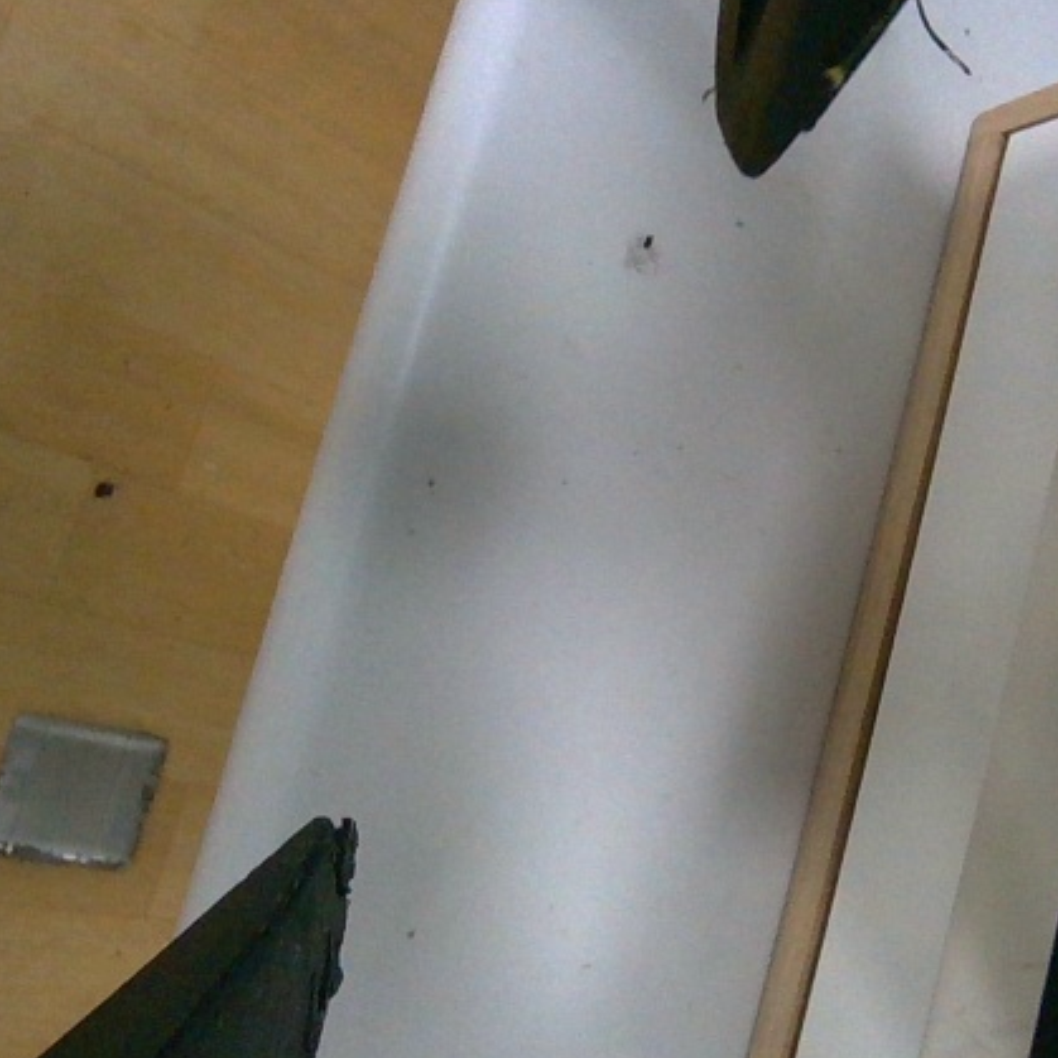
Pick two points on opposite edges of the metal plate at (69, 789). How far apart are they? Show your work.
Real size ~ 11.1 cm
Edges: (59, 862), (83, 726)
Size in pixels = sqrt((83 - 59)**2 + (862 - 726)**2) = 138 px
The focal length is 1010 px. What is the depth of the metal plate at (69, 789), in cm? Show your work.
Depth = focal length * real size / size in pixels = 1010 * 11.1 / 138 = 81.2 cm
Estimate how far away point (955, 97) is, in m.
0.337
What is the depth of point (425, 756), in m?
0.236
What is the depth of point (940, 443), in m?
0.290
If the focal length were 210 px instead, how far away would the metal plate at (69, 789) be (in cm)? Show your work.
Depth = focal length * real size / size in pixels = 210 * 11.1 / 138 = 16.9 cm
